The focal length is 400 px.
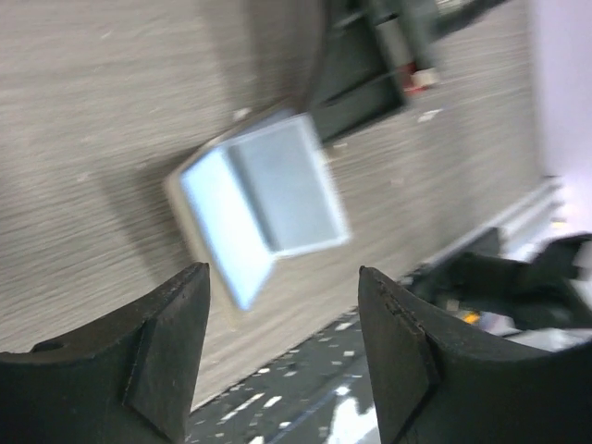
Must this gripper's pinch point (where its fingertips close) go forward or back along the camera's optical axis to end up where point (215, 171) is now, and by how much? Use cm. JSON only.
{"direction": "forward", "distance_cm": 11.5}

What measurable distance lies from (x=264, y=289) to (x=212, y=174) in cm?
10.1

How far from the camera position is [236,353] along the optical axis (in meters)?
0.298

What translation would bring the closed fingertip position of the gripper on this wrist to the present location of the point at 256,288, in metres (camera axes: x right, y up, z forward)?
(-0.023, -0.029, 0.138)

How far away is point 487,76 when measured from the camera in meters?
0.496

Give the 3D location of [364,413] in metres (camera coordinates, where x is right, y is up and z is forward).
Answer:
(0.067, -0.186, 0.386)

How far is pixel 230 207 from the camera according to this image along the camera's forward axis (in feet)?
0.890

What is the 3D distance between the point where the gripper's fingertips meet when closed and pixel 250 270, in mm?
136

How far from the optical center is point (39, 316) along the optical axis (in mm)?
218

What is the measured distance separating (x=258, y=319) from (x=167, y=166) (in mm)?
134

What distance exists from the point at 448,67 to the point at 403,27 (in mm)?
247

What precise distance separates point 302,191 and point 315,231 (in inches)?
1.22

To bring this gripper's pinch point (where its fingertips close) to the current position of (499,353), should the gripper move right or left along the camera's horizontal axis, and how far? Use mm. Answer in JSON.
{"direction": "right", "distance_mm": 37}

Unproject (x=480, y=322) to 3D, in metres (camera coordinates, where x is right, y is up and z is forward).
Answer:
(0.218, -0.119, 0.473)

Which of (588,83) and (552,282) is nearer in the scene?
(552,282)

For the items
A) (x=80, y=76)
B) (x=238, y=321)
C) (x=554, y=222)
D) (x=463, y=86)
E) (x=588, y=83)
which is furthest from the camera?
(x=554, y=222)

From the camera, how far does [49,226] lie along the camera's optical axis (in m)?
0.219

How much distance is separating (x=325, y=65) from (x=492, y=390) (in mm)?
223

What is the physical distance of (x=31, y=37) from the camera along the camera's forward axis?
20.9 centimetres

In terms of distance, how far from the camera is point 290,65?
1.031 ft

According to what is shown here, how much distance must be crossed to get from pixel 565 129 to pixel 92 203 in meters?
0.660

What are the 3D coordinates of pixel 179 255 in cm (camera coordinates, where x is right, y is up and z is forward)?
(-7.8, -2.3, 26.7)

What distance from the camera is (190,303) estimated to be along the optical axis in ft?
0.385

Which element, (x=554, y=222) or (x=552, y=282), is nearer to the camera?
(x=552, y=282)

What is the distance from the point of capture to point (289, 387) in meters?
0.331

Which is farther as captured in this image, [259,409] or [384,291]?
[259,409]

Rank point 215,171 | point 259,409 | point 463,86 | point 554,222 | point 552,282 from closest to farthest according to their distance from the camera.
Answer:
point 215,171, point 259,409, point 552,282, point 463,86, point 554,222
